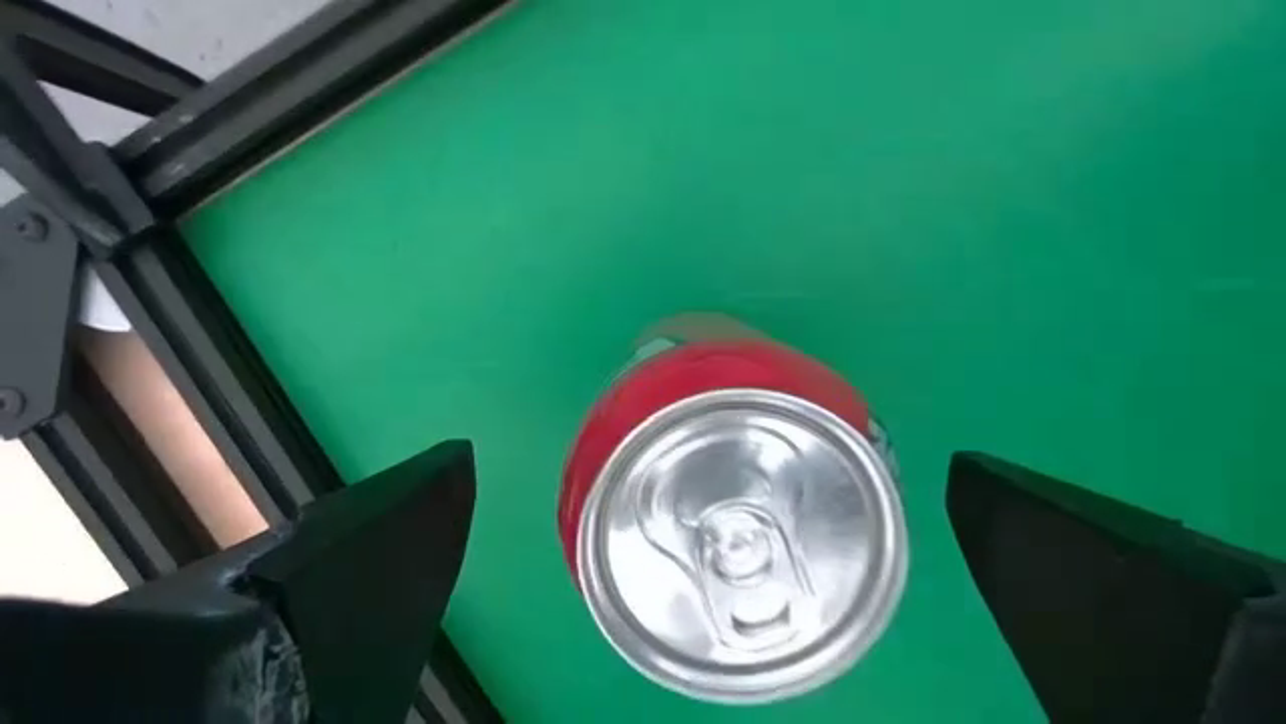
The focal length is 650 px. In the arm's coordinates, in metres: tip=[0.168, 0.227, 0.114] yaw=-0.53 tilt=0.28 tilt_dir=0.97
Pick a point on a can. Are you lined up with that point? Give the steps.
Can: pixel (734, 525)
Going straight down, the gripper lands at: (708, 481)
Offset right in the image ~ 0.005 m
Offset up in the image ~ -0.008 m
Image right, in the arm's axes = (cos(yaw), sin(yaw)) = (cos(-0.53), sin(-0.53)) = (0.863, -0.506)
Image up, in the arm's axes = (-sin(yaw), cos(yaw)) = (0.506, 0.863)
Move = offset right * image right + offset up * image up = 0.005 * (0.863, -0.506) + (-0.008) * (0.506, 0.863) = (0.000, -0.009) m
Goal = tip + move = (0.168, 0.227) + (0.000, -0.009) = (0.168, 0.218) m
Length of the move = sqrt(0.000**2 + (-0.009)**2) = 0.009 m
Lined up (within 0.02 m)? 0.009 < 0.02, so yes
